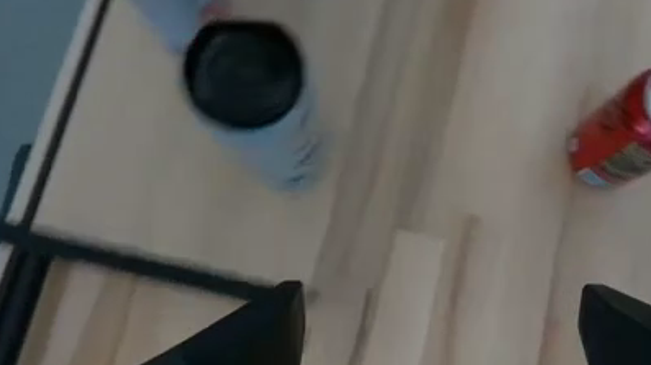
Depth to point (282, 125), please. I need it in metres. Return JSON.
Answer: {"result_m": 0.250}
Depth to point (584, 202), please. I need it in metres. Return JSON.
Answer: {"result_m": 0.424}
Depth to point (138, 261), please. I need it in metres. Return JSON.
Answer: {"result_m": 0.389}
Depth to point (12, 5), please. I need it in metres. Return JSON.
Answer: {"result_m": 1.437}
